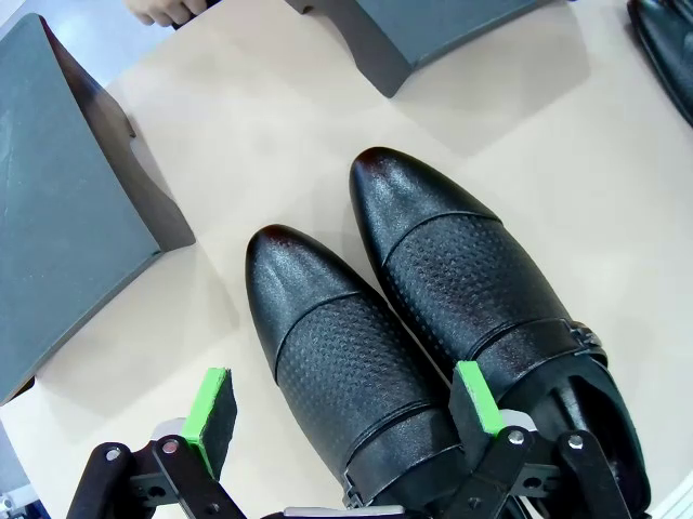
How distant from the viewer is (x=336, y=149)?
254mm

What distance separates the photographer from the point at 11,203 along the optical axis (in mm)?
177

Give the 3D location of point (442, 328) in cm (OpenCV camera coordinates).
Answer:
(4.8, 2.8, 17.5)

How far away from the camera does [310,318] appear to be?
0.622ft

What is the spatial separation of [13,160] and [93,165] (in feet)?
0.226

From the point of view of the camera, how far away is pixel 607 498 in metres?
0.063

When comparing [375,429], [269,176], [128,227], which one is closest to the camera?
[375,429]

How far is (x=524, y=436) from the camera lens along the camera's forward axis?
0.285 ft

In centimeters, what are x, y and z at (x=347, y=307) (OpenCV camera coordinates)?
(0.5, 1.9, 19.1)

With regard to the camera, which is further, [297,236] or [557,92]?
[557,92]

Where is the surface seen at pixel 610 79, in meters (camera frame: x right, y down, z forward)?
(0.236, -0.164, 0.254)

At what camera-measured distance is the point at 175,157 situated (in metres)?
0.258

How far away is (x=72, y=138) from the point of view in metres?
0.179

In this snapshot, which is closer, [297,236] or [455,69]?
[297,236]

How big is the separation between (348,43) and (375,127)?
0.213 ft

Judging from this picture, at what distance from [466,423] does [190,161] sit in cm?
23.9

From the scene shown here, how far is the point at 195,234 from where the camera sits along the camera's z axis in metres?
0.250

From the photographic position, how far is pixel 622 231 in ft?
0.769

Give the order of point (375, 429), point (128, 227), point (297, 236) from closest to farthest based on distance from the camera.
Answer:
point (375, 429), point (128, 227), point (297, 236)

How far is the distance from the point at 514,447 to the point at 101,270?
19.8 cm

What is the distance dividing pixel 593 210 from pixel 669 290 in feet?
0.309

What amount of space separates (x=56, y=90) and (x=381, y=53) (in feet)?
0.663

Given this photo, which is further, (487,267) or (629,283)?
(629,283)
